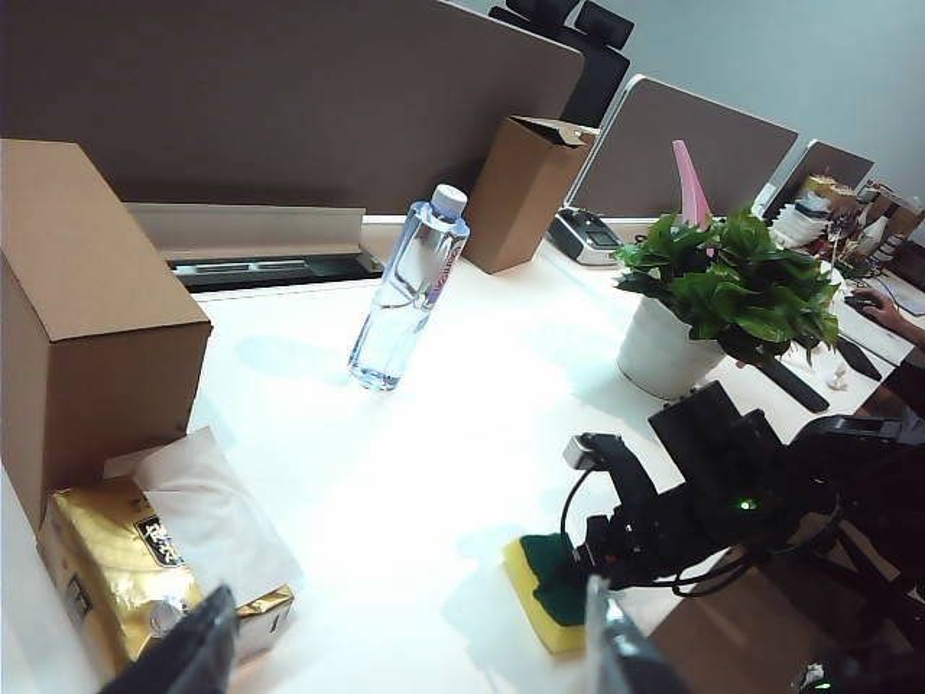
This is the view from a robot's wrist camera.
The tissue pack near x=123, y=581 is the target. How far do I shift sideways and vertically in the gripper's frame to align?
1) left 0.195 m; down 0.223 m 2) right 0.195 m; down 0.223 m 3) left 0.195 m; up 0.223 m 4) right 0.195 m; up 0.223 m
1
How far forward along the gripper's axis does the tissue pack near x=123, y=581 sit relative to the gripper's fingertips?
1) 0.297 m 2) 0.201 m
2
